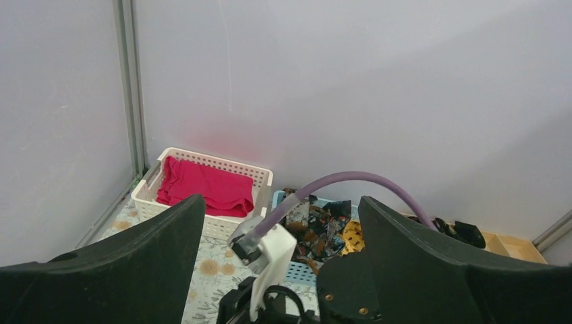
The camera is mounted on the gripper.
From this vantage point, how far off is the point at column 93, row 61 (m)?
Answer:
0.541 meters
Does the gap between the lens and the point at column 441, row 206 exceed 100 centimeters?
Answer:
no
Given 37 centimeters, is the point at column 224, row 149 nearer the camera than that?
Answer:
no
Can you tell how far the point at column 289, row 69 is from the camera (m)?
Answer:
0.632 meters
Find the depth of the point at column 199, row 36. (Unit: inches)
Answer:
23.9 inches
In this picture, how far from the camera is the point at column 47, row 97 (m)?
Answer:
0.458 meters
